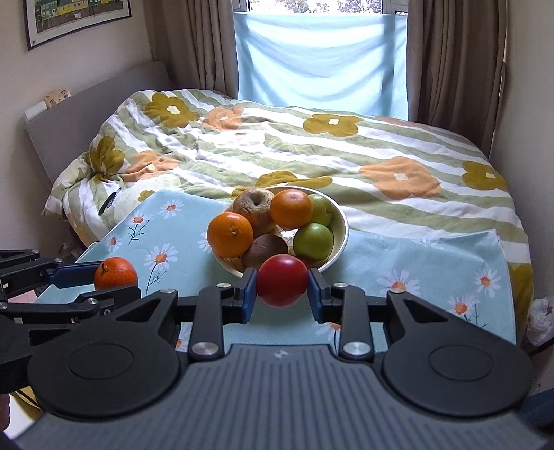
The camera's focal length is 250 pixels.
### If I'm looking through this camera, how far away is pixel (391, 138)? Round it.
Around 1.01 meters.

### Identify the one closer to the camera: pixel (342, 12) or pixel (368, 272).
Pixel (368, 272).

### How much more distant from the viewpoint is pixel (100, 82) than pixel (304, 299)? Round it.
Around 0.81 meters.

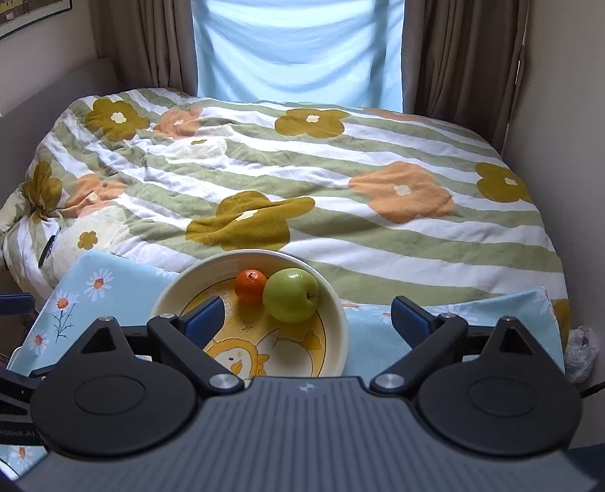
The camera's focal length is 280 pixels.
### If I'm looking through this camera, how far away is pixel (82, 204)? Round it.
Around 0.72 meters.

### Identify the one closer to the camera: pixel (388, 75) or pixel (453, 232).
Pixel (453, 232).

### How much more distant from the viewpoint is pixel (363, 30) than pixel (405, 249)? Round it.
Around 0.50 meters.

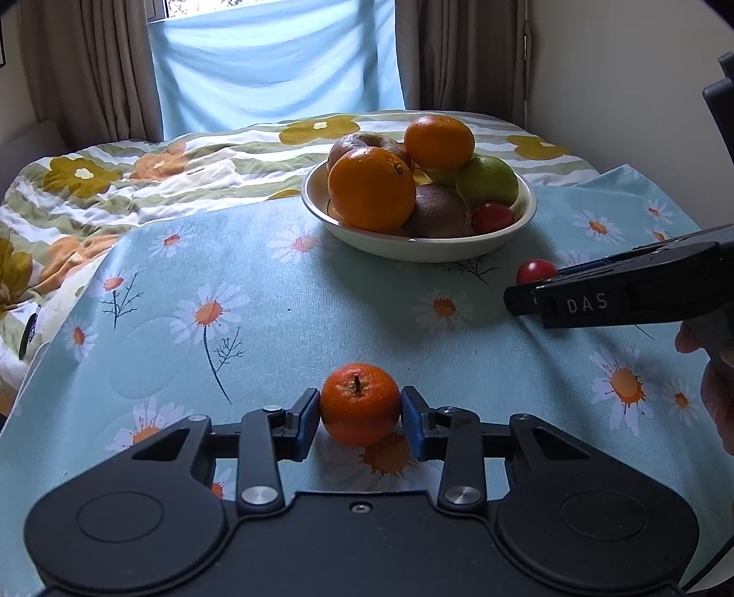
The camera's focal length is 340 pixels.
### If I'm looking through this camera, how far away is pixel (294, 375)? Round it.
Around 0.19 meters.

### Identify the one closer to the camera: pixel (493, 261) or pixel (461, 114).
Pixel (493, 261).

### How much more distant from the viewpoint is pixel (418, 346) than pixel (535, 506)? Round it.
Around 0.14 meters.

